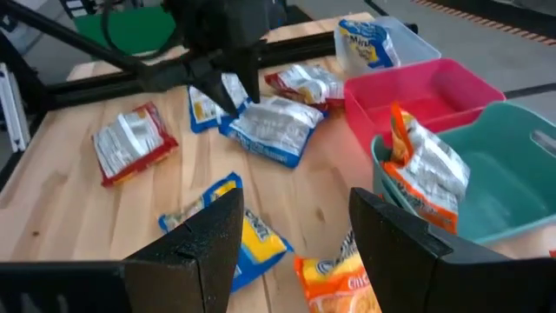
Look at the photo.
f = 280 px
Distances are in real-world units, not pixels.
For the log: distance between point (x=389, y=160) and point (x=192, y=139)? Answer in a sentence.
The estimated distance from point (x=192, y=139) to point (x=389, y=160) is 11.9 in.

When you look at this photo, can you tell me which of the two, point (x=271, y=36) or point (x=400, y=220), is positioned farther away from the camera that took it? Answer in a sentence.
In this photo, of point (x=271, y=36) and point (x=400, y=220), the more distant one is point (x=271, y=36).

Which one is less deep in the scene, point (x=452, y=214) or point (x=462, y=53)? Answer in a sentence.
Weighing point (x=452, y=214) against point (x=462, y=53) for camera distance, the nearer is point (x=452, y=214).

So how far is point (x=49, y=162) from point (x=452, y=214)? Answer in a sentence.
In the real scene, point (x=49, y=162) and point (x=452, y=214) are separated by 22.9 in, point to point.

